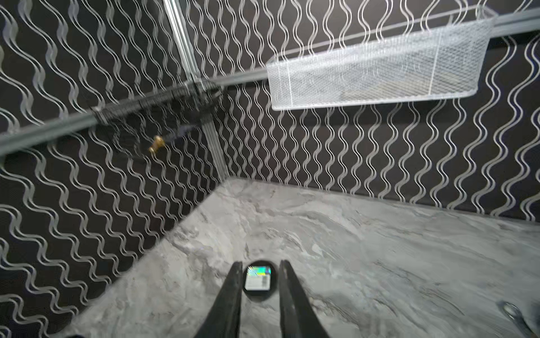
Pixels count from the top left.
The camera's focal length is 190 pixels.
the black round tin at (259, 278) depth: 42.5 cm
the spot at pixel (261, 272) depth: 43.5 cm
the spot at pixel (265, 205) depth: 66.6 cm
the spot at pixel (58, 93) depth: 43.4 cm
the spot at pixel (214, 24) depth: 62.6 cm
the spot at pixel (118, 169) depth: 55.3 cm
